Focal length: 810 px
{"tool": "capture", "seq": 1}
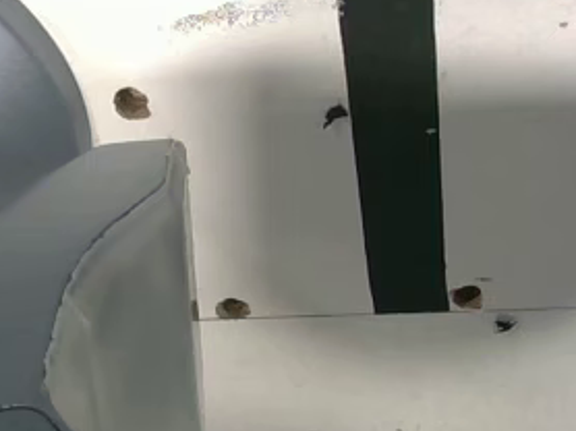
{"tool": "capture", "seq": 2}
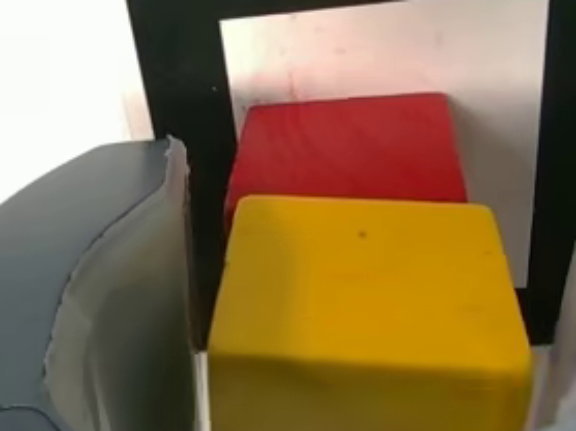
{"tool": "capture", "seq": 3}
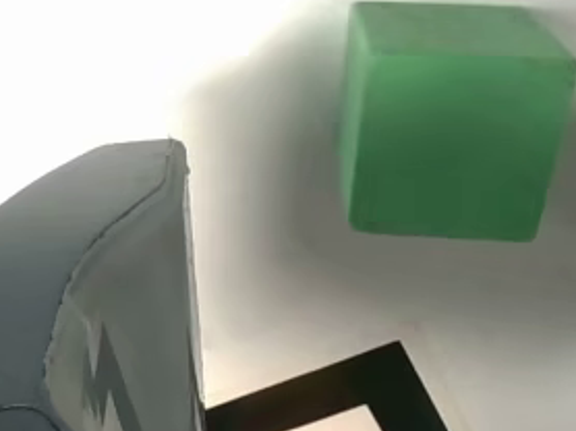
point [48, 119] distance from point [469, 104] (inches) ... 4.2
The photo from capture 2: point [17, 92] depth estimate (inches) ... 6.7
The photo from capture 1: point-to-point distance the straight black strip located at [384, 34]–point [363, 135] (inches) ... 1.0
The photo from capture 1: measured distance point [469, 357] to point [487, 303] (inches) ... 0.8
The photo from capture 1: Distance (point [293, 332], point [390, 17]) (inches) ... 3.9
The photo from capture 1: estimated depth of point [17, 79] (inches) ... 7.1
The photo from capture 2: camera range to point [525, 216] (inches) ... 7.2
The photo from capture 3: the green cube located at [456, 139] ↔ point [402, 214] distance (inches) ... 0.7
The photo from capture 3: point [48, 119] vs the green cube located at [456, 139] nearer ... green cube located at [456, 139]
